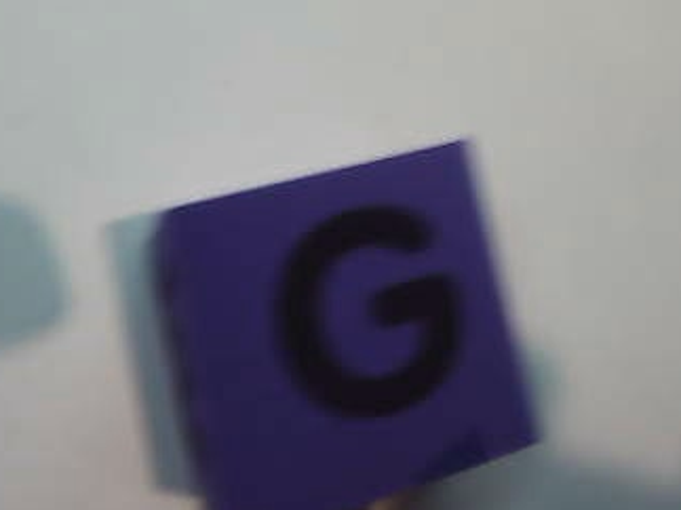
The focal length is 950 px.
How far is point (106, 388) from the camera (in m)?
0.180
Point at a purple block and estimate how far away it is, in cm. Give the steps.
Position in the image: (348, 369)
Edges: (300, 179), (377, 497)
Span in the image = sqrt((377 - 300)**2 + (497 - 179)**2) = 327 px
True span ~ 4.8 cm
Depth = focal length * true span / span in the image = 950 * 4.8 / 327 = 13.9 cm
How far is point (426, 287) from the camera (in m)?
0.149
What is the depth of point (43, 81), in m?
0.187
